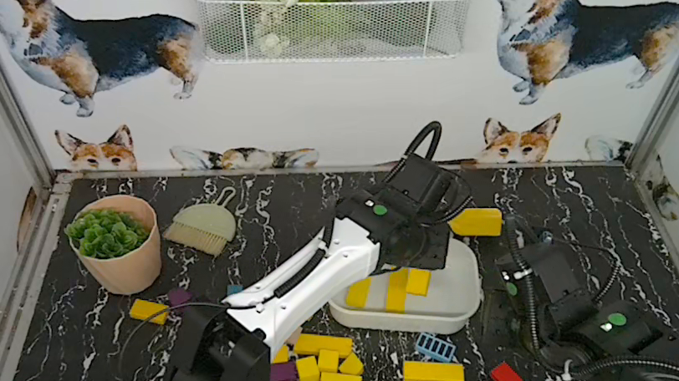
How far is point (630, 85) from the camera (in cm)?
115.2
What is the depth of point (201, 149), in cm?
124.4
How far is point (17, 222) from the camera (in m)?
1.19
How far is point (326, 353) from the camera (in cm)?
96.3
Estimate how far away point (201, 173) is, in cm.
127.0
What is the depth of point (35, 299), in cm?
106.7
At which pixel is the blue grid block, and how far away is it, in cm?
(437, 350), 97.0 cm
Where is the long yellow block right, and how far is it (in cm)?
(414, 373), 95.4 cm
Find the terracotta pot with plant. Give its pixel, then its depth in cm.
(117, 241), 96.9 cm
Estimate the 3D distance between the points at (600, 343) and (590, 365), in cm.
2.2
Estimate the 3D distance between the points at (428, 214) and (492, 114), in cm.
52.4
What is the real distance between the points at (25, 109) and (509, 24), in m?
0.88
